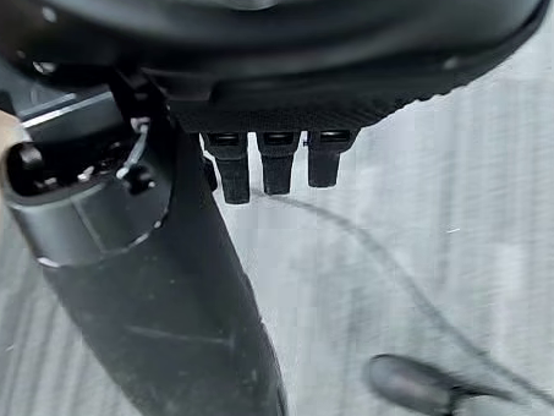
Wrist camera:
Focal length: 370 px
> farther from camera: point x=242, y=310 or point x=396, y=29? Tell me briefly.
The farther one is point x=242, y=310.
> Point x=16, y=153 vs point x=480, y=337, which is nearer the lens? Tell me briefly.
point x=16, y=153
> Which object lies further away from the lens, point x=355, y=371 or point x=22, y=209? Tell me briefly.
Point x=355, y=371.
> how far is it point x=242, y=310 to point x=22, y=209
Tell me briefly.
Looks like 5.2 cm.
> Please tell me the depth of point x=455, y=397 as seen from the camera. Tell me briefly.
51.7 cm, roughly.
